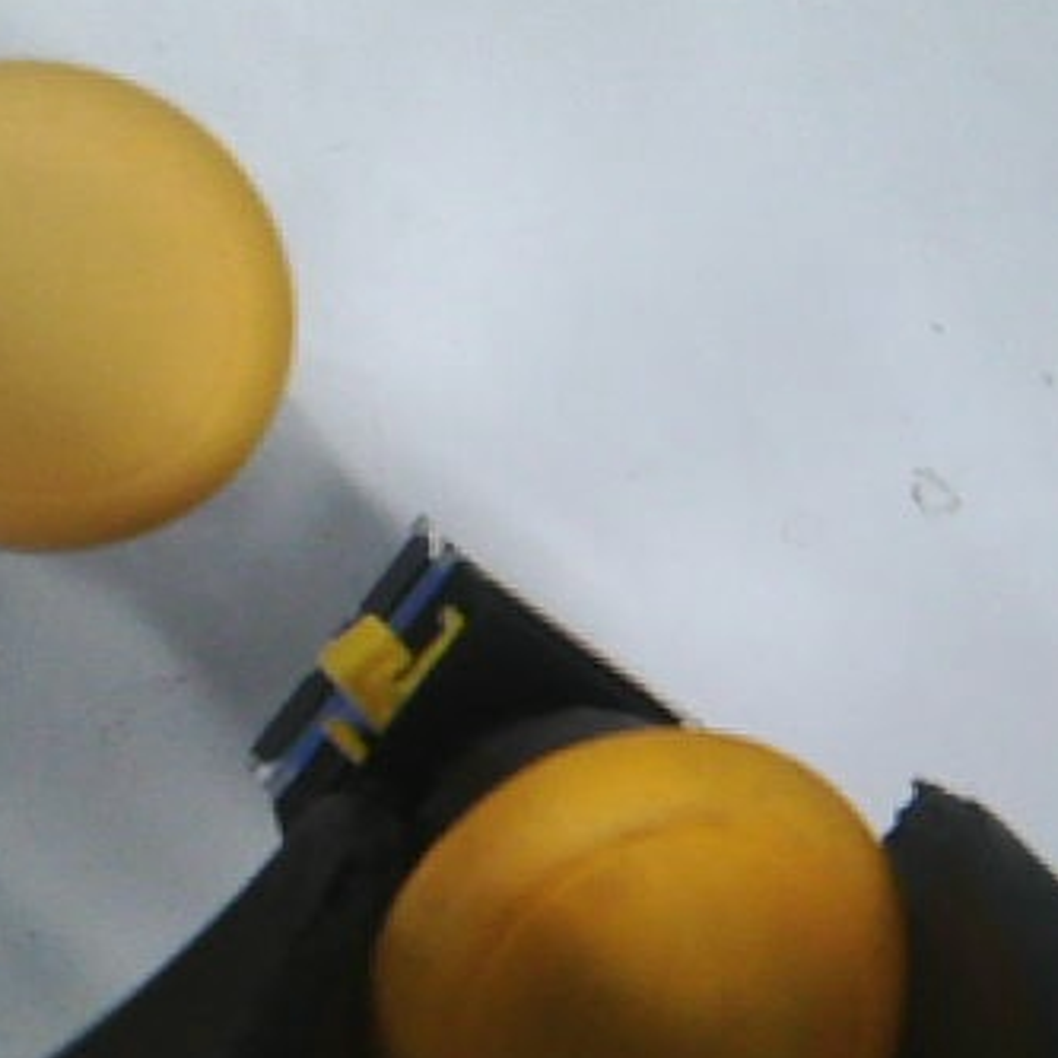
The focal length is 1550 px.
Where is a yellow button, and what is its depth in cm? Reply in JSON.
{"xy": [33, 284], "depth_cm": 12.0}
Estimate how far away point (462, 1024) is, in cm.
10.3
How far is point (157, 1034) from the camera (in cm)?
8.5
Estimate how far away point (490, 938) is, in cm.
10.3
